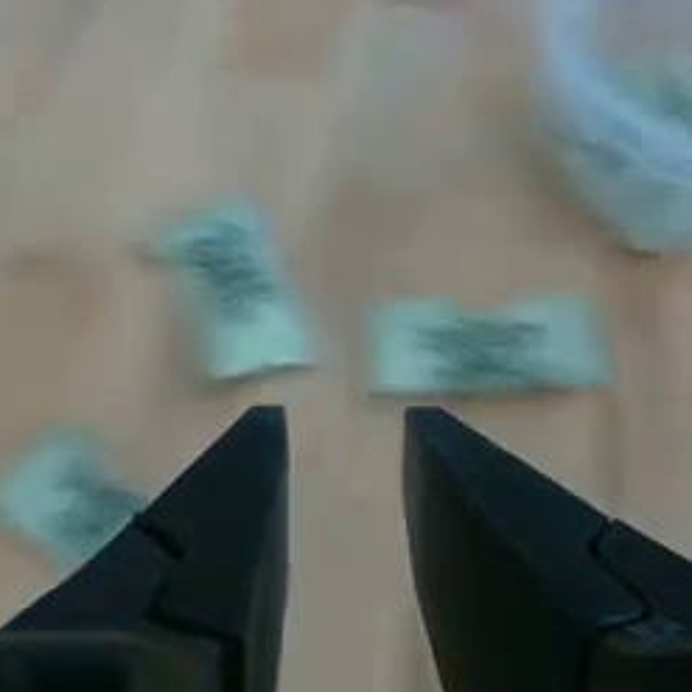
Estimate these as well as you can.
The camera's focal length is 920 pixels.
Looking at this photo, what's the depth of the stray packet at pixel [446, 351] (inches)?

9.4 inches

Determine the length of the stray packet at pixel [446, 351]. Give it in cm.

6.1 centimetres

